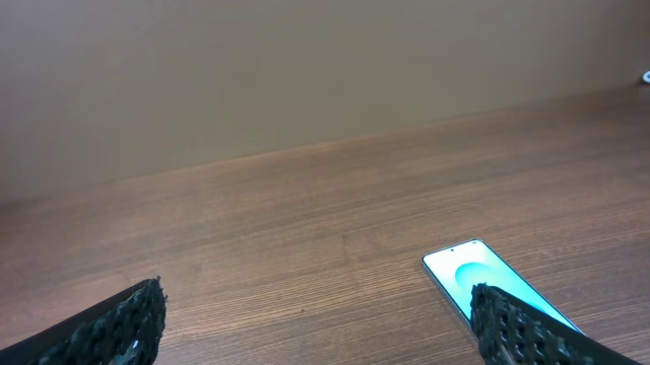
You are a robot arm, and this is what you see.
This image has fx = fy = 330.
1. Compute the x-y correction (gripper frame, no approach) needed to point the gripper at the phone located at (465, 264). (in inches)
5.2 to the right; 5.3 down
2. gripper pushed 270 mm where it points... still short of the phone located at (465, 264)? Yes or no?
No
